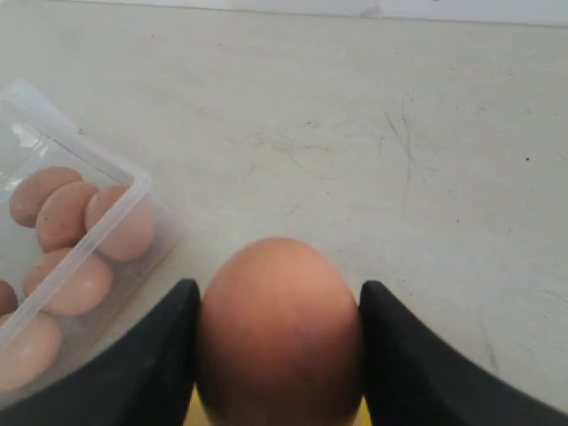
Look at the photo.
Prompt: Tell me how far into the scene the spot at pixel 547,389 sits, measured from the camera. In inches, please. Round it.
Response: 7 in

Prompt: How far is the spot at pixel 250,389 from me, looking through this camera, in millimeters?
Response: 95 mm

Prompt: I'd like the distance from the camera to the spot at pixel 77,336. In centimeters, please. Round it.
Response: 27 cm

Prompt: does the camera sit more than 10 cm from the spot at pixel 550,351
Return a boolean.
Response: True

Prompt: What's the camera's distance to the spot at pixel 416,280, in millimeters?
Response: 222 mm

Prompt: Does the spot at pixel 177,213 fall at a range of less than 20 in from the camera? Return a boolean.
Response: True

